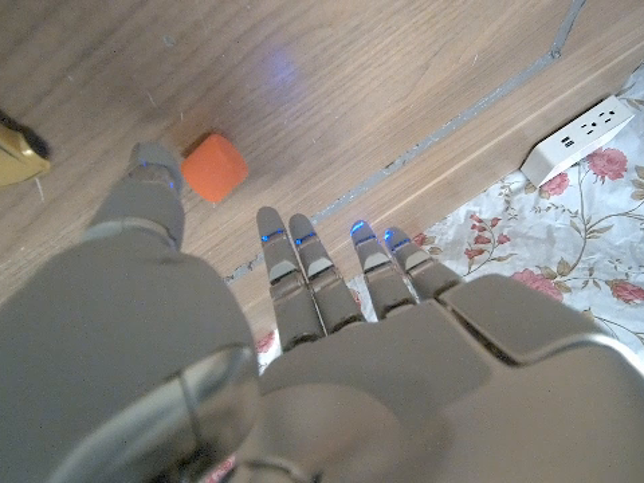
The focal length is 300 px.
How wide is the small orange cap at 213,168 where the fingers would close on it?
I'd say 30mm.

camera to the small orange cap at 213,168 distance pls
That's 160mm.

